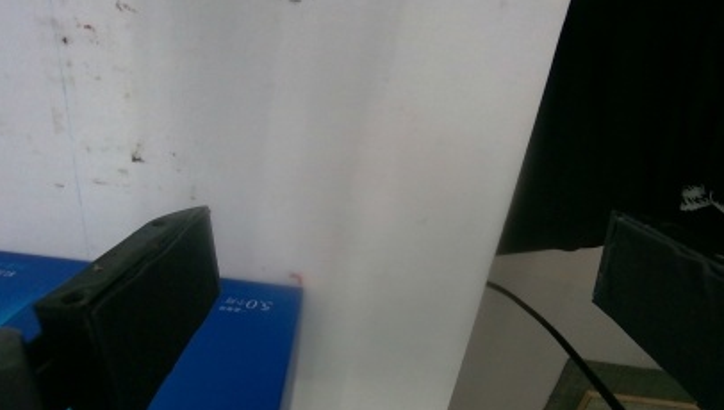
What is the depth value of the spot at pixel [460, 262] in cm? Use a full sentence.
The distance between the camera and the spot at pixel [460, 262] comes out to 29.0 cm.
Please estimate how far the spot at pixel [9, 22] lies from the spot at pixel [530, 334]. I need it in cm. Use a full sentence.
The Euclidean distance from the spot at pixel [9, 22] to the spot at pixel [530, 334] measures 131.4 cm.
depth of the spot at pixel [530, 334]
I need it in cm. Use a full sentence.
Along the camera's viewing axis, the spot at pixel [530, 334] is 119.3 cm out.
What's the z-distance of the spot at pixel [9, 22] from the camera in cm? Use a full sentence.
From the viewpoint of this photo, the spot at pixel [9, 22] is 22.5 cm away.
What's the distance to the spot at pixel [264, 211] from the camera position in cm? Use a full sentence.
The range from the camera to the spot at pixel [264, 211] is 27.1 cm.
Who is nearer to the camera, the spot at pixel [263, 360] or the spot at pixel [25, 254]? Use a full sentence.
The nearer to the camera, of the spot at pixel [263, 360] and the spot at pixel [25, 254], is the spot at pixel [263, 360].
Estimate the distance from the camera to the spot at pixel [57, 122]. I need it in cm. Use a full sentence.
The depth of the spot at pixel [57, 122] is 24.6 cm.
